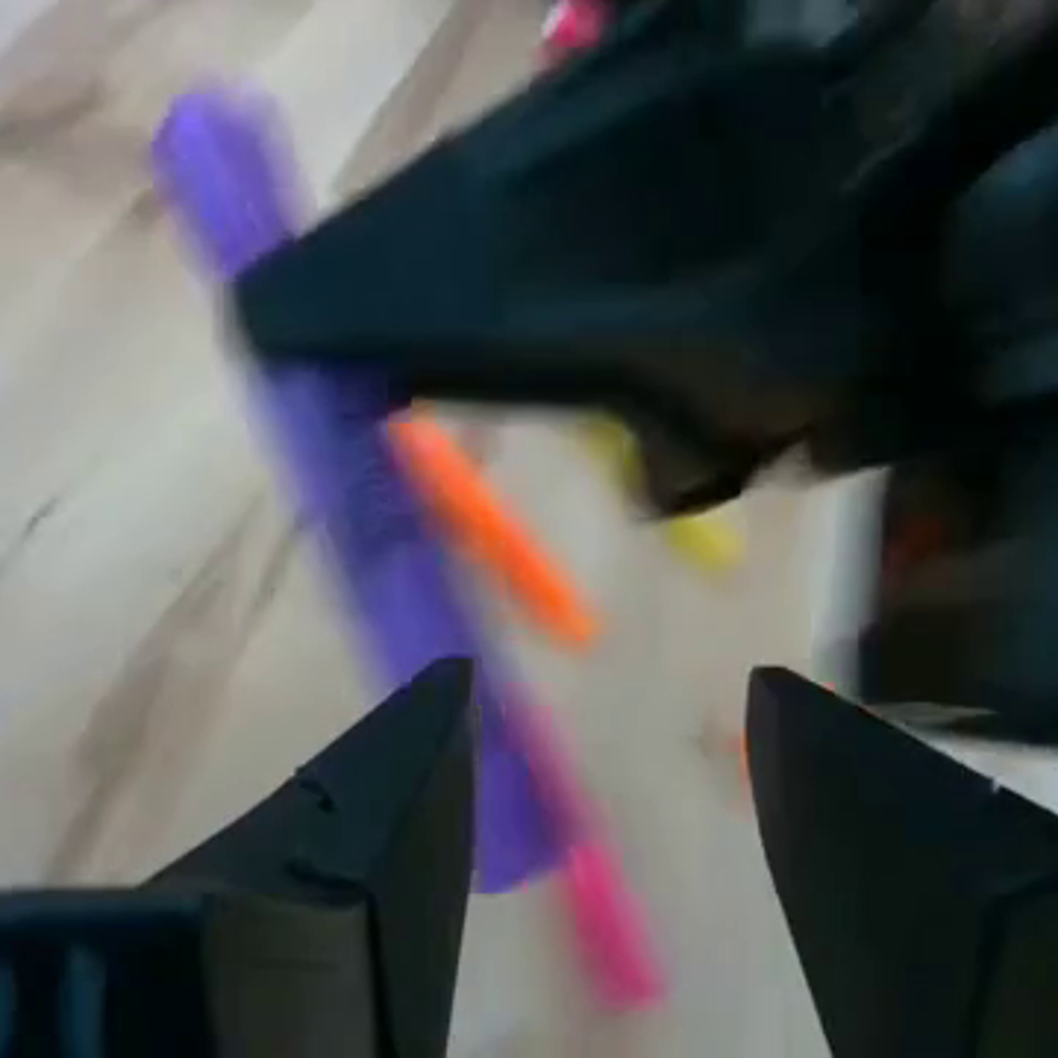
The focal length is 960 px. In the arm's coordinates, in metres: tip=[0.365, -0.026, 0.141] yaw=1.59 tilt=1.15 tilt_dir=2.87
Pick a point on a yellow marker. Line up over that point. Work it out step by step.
Yellow marker: pixel (700, 539)
Going straight down, the gripper lands at: (241, 992)
Offset right in the image ≈ 0.129 m
Offset up in the image ≈ 0.169 m
Image right, in the arm's axes = (cos(yaw), sin(yaw)) = (cos(1.59), sin(1.59)) = (-0.019, 1.000)
Image up, in the arm's axes = (-sin(yaw), cos(yaw)) = (-1.000, -0.019)
Move = offset right × image right + offset up × image up = 0.129 × (-0.019, 1.000) + 0.169 × (-1.000, -0.019) = (-0.171, 0.126) m
Goal = tip + move = (0.365, -0.026) + (-0.171, 0.126) = (0.194, 0.100) m
Distance to move = √((-0.171)² + 0.126²) = 0.212 m
Lined up before moving (within 0.02 m)? 0.212 ≥ 0.02, so no
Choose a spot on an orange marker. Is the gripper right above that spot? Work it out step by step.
Orange marker: pixel (465, 504)
Going straight down, the gripper lands at: (241, 992)
Offset right in the image ≈ 0.034 m
Offset up in the image ≈ 0.138 m
Image right, in the arm's axes = (cos(yaw), sin(yaw)) = (cos(1.59), sin(1.59)) = (-0.019, 1.000)
Image up, in the arm's axes = (-sin(yaw), cos(yaw)) = (-1.000, -0.019)
Move = offset right × image right + offset up × image up = 0.034 × (-0.019, 1.000) + 0.138 × (-1.000, -0.019) = (-0.139, 0.031) m
Goal = tip + move = (0.365, -0.026) + (-0.139, 0.031) = (0.226, 0.005) m
Distance to move = √((-0.139)² + 0.031²) = 0.142 m
Lined up (within 0.02 m)? 0.142 ≥ 0.02, so no
